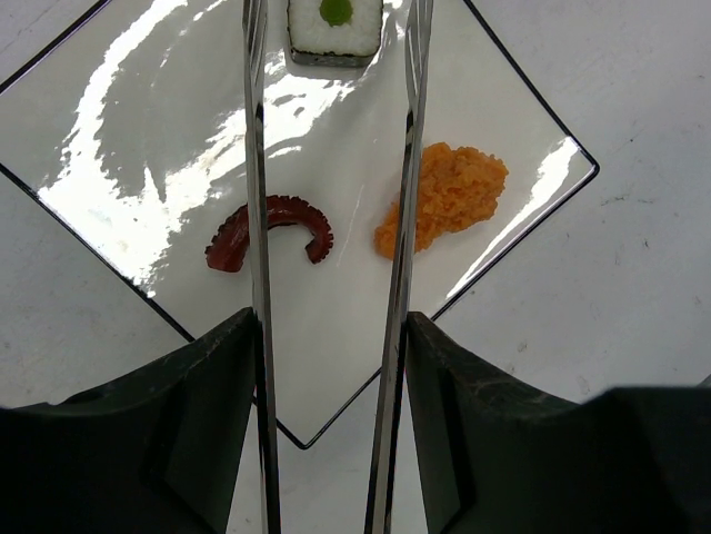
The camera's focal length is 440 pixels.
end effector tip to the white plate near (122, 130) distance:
138 mm
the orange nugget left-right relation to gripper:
Right
